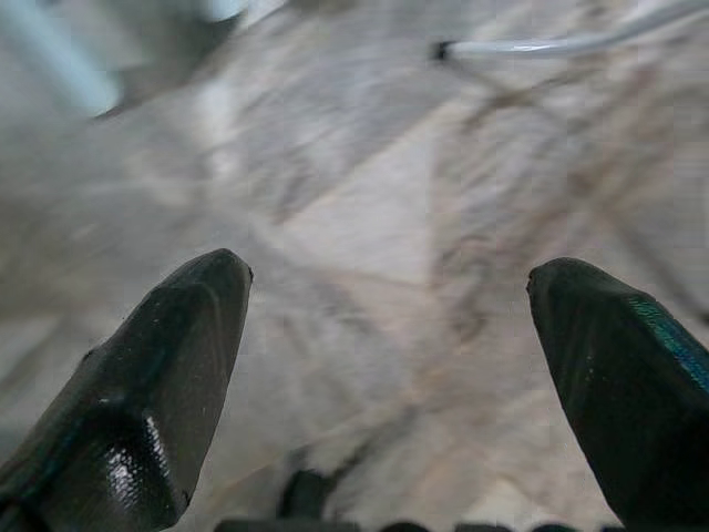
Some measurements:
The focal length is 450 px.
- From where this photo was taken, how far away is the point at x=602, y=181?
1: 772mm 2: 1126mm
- 1
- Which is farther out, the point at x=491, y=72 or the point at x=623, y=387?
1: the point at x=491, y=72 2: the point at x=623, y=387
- 1
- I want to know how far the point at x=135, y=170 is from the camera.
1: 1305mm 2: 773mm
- 2
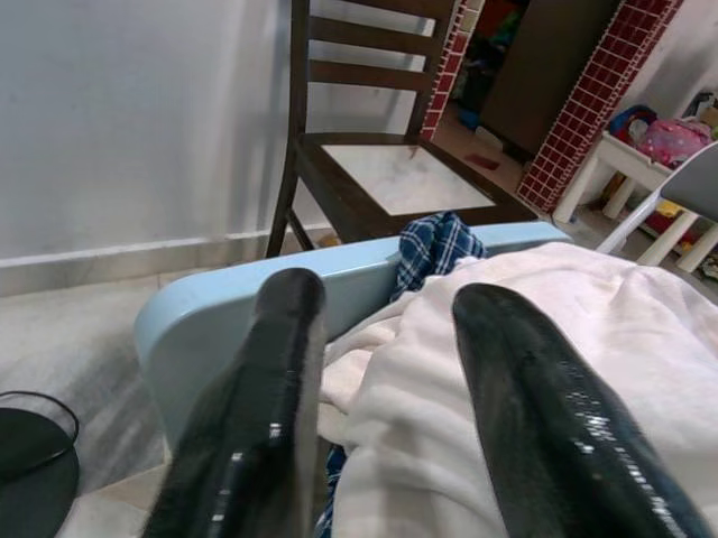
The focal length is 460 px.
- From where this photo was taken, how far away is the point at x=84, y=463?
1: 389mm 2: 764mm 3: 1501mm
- 2
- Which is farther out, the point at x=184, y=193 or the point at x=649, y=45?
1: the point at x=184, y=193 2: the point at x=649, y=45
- 2
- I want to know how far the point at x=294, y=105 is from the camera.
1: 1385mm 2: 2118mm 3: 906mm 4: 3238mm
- 3
